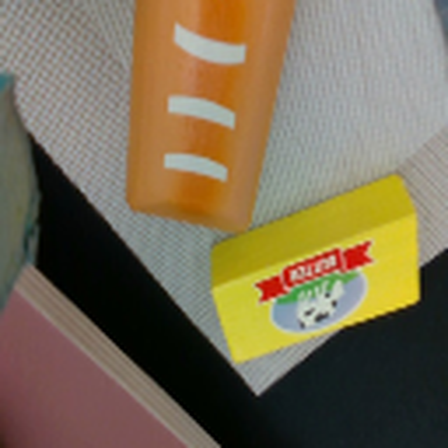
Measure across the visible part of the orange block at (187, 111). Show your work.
True span ≈ 4.7 cm
Edges: (130, 108), (269, 116)
Apparent span = √((269 − 130)² + (116 − 108)²) = 139 px
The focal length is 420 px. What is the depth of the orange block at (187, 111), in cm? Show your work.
Distance = focal length × true span / apparent span = 420 × 4.7 / 139 = 14.2 cm
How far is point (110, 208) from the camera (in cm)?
18.0
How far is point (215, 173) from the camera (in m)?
0.147
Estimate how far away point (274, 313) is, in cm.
18.4
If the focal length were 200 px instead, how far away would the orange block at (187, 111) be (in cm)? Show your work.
Distance = focal length × true span / apparent span = 200 × 4.7 / 139 = 6.8 cm
